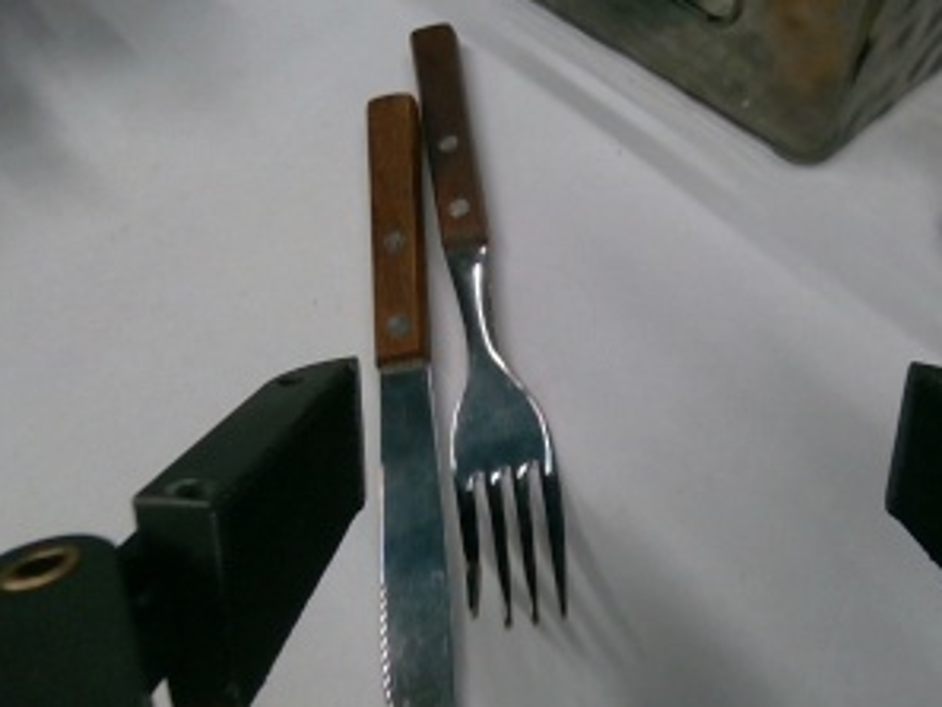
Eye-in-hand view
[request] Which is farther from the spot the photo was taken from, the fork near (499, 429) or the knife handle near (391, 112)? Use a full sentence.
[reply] In terms of distance to the camera, between the fork near (499, 429) and the knife handle near (391, 112) the larger belongs to the knife handle.
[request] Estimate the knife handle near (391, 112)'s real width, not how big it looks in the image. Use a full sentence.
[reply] The real-world width of the knife handle near (391, 112) is close to 0.6 inches.
